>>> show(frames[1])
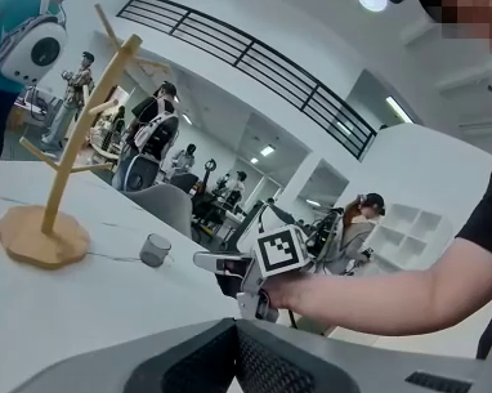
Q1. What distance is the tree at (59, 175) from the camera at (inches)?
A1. 8.6

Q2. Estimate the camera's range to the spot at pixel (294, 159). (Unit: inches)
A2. 163.6

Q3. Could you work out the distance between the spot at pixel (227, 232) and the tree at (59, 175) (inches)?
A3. 132.4

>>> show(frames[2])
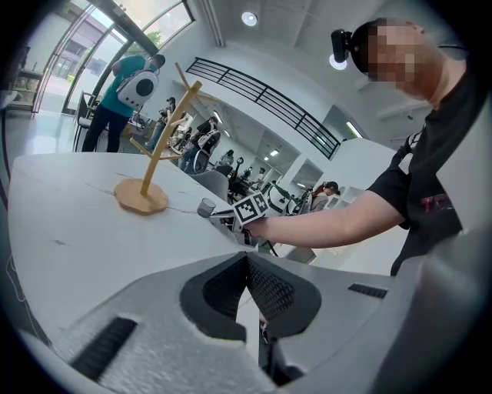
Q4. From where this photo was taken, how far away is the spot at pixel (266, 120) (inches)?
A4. 122.6

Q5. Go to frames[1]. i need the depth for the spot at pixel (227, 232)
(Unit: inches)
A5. 138.0

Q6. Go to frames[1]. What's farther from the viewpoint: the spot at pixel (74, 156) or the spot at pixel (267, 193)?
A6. spot at pixel (267, 193)

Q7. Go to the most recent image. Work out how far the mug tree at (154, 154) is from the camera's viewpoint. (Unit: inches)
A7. 9.4

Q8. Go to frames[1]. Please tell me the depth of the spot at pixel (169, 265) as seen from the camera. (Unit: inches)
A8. 15.9

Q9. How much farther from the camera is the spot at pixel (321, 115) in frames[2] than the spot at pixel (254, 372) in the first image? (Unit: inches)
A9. 110.3

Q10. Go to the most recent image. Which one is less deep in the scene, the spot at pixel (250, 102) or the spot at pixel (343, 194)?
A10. spot at pixel (343, 194)

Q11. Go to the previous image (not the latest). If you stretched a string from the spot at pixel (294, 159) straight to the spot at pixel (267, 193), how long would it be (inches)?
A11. 42.1

